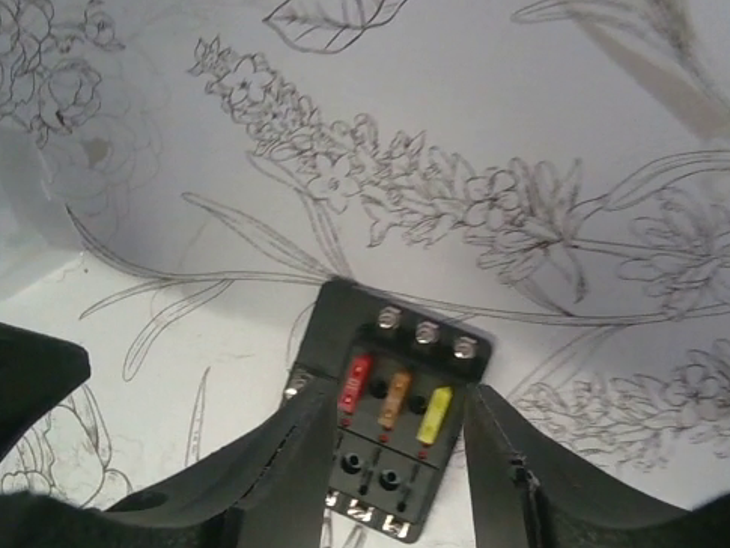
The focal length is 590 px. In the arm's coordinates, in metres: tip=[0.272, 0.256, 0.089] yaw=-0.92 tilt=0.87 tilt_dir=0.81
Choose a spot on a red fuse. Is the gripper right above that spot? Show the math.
Red fuse: at (354, 383)
Spot straight below the gripper: (425, 373)
Offset right in the picture ≈ -0.024 m
Offset up in the picture ≈ -0.003 m
Picture right, in the arm's axes = (cos(yaw), sin(yaw)) = (cos(-0.92), sin(-0.92)) = (0.606, -0.796)
Picture up, in the arm's axes = (-sin(yaw), cos(yaw)) = (0.796, 0.606)
Move = offset right * picture right + offset up * picture up = -0.024 * (0.606, -0.796) + (-0.003) * (0.796, 0.606) = (-0.017, 0.017) m
Target = tip + move = (0.272, 0.256) + (-0.017, 0.017) = (0.255, 0.273) m
Distance to move = sqrt((-0.017)^2 + 0.017^2) = 0.024 m
Lined up (within 0.02 m)? 0.024 >= 0.02, so no
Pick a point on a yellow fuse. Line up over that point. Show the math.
Yellow fuse: at (441, 396)
Spot straight below the gripper: (425, 373)
Offset right in the picture ≈ 0.005 m
Offset up in the picture ≈ -0.008 m
Picture right, in the arm's axes = (cos(yaw), sin(yaw)) = (cos(-0.92), sin(-0.92)) = (0.606, -0.796)
Picture up, in the arm's axes = (-sin(yaw), cos(yaw)) = (0.796, 0.606)
Move = offset right * picture right + offset up * picture up = 0.005 * (0.606, -0.796) + (-0.008) * (0.796, 0.606) = (-0.003, -0.009) m
Target = tip + move = (0.272, 0.256) + (-0.003, -0.009) = (0.269, 0.247) m
Distance to move = sqrt((-0.003)^2 + (-0.009)^2) = 0.009 m
Lined up to begin with (within 0.02 m)? 0.009 < 0.02, so yes
